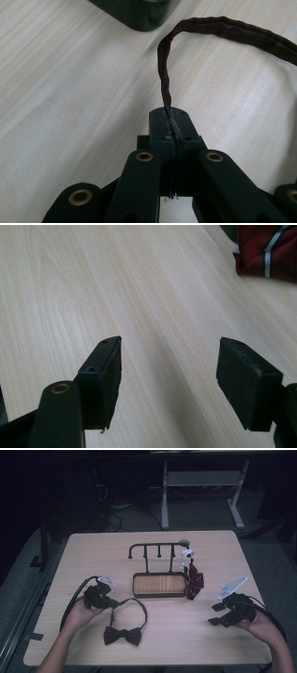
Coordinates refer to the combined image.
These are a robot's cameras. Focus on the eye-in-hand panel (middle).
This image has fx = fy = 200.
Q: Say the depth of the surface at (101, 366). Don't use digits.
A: Seven centimetres.
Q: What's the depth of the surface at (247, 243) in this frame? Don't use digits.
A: Fifteen centimetres.
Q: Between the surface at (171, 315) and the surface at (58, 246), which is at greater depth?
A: The surface at (58, 246).
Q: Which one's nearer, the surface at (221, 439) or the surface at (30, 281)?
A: The surface at (221, 439).
